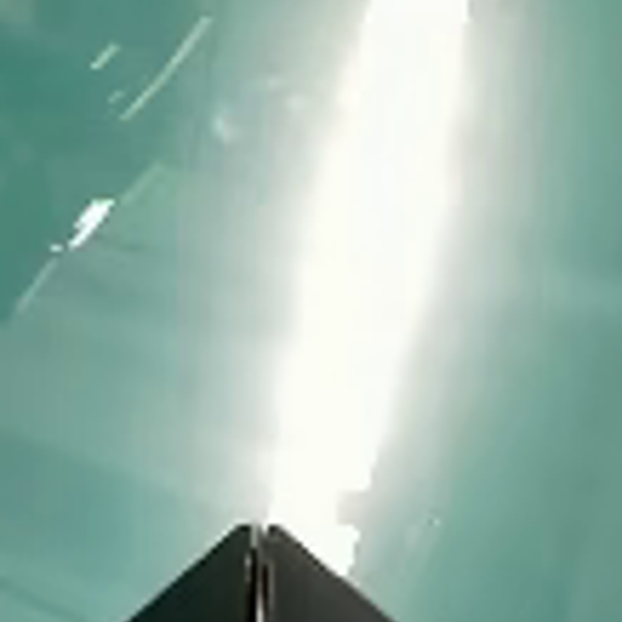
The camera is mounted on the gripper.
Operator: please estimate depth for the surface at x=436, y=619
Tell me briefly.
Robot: That's 35.1 cm.
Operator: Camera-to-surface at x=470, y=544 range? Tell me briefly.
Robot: Close to 34.5 cm.
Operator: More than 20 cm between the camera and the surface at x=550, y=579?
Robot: Yes
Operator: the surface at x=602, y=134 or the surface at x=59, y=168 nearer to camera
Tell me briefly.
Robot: The surface at x=602, y=134, I think.
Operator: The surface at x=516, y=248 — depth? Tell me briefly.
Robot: The surface at x=516, y=248 sits about 32.8 cm away.
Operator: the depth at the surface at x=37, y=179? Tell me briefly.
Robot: I'd say 37.6 cm.
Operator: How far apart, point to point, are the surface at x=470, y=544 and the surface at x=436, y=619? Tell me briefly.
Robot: The distance is about 2.4 cm.
